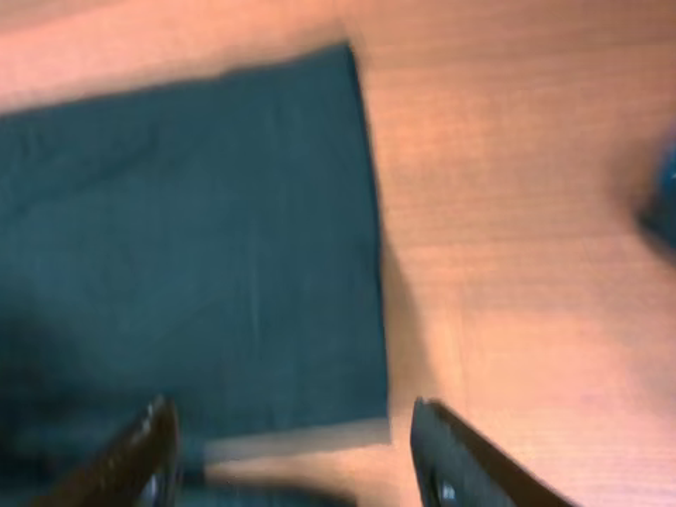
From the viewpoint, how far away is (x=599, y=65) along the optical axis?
0.295 meters

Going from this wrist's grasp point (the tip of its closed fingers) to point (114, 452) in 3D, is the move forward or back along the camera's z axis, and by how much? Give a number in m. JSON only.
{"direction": "back", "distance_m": 0.029}

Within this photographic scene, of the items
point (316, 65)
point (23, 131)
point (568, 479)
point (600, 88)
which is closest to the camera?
point (568, 479)

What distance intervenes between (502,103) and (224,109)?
0.632 ft

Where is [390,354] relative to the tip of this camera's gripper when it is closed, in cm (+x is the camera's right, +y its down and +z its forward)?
(4.0, 2.9, 19.7)

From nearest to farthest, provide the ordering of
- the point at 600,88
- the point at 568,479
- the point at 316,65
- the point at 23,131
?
the point at 568,479
the point at 600,88
the point at 316,65
the point at 23,131

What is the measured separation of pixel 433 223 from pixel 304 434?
15.9 cm

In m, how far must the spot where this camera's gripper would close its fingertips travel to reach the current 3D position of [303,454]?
0.219

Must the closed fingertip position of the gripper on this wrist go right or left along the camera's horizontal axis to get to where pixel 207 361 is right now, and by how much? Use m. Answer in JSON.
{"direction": "left", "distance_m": 0.083}

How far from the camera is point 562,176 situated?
290 millimetres

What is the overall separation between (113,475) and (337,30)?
33.0 centimetres

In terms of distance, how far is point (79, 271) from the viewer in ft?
1.103

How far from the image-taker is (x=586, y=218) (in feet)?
0.932

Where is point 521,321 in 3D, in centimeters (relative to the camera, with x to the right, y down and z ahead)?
(11.0, 4.1, 28.2)

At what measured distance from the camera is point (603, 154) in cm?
28.8

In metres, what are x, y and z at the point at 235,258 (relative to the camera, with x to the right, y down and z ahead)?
(-0.072, 0.003, 0.317)

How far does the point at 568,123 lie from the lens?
0.963 feet

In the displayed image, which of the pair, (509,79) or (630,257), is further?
(509,79)

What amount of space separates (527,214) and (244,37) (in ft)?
0.781

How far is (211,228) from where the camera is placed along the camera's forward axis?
32.3 centimetres

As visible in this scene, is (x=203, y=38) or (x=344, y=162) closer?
(x=344, y=162)

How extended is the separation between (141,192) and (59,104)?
0.114 metres

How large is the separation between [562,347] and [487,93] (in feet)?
0.541

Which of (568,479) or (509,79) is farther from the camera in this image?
(509,79)

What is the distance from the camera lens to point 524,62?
0.993ft

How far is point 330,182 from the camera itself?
31.3 cm

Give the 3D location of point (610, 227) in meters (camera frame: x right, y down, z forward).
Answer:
(0.161, -0.016, 0.282)
